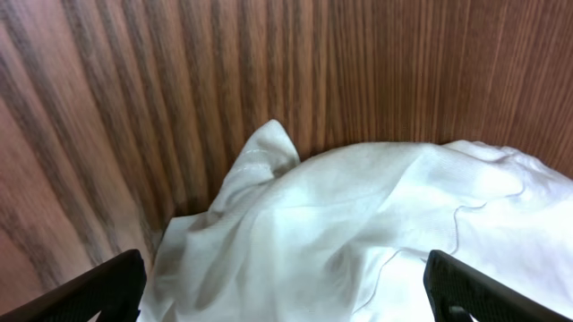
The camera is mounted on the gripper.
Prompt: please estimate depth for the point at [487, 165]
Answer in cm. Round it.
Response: 11 centimetres

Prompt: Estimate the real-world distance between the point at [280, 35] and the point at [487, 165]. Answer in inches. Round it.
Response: 3 inches

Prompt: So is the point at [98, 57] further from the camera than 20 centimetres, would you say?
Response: No

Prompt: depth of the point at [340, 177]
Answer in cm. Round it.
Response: 10 centimetres

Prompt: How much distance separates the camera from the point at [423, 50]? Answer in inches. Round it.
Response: 4 inches

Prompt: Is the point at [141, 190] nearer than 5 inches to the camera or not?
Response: Yes

